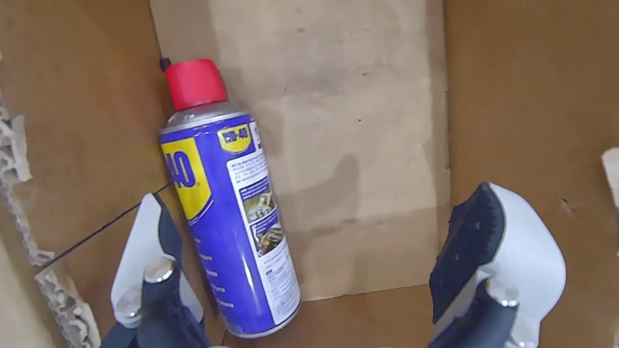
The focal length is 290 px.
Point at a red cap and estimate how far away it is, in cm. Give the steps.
Position in the image: (196, 81)
Edges: (169, 88), (220, 77)
Size in the image = √((220 − 169)² + (88 − 77)²) = 52 px
True size ≈ 3.3 cm
Distance from the camera = focal length × true size / size in the image = 290 × 3.3 / 52 = 18.4 cm
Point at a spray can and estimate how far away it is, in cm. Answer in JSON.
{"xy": [210, 143], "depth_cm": 17.2}
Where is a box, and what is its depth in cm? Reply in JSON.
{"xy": [425, 36], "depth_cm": 21.7}
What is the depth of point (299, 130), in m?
0.23
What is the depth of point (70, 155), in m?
0.12
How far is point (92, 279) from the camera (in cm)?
11.8
